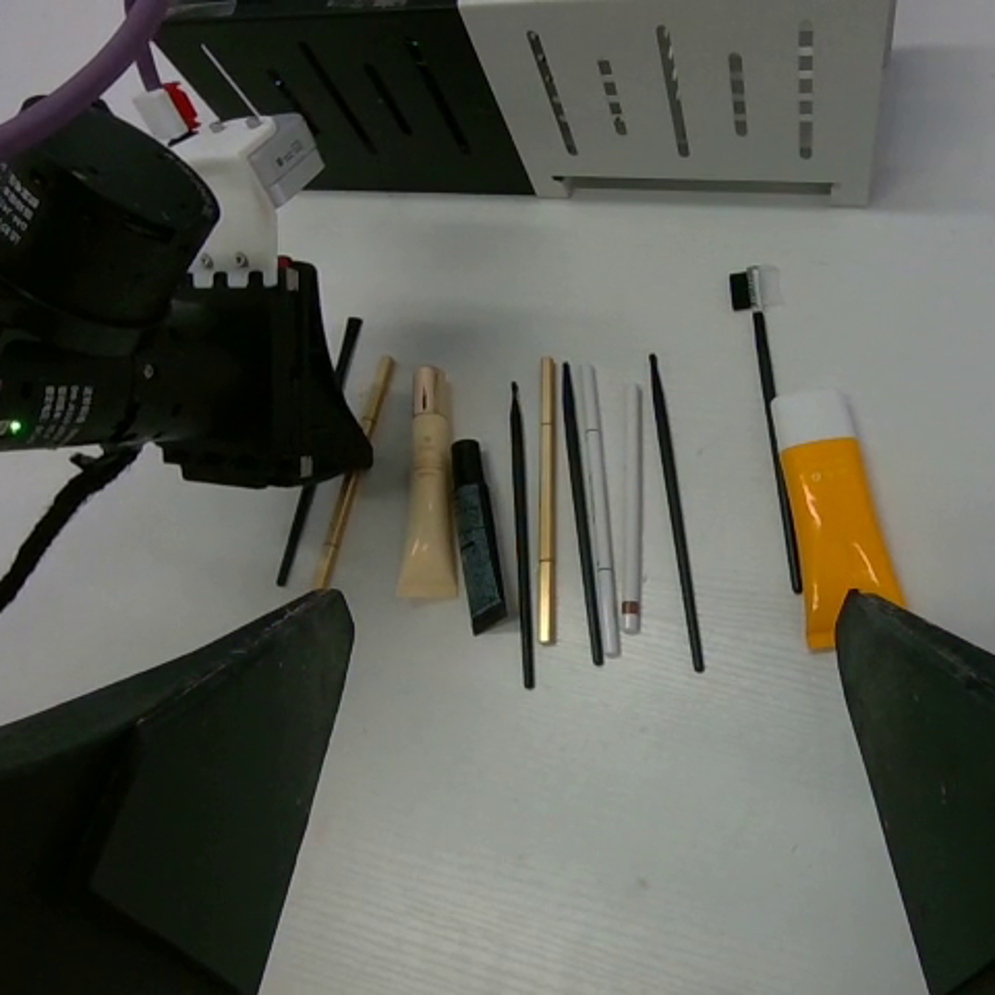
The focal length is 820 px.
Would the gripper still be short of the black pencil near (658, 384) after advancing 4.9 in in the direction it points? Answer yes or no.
Yes

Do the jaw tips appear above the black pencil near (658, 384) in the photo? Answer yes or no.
No

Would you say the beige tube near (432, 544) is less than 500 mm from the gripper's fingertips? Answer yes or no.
Yes

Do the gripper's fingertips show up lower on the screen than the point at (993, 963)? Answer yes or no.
No

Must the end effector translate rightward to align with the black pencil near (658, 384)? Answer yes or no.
Yes

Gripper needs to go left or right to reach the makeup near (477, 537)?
left

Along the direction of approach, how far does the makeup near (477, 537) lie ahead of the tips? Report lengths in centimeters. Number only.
16

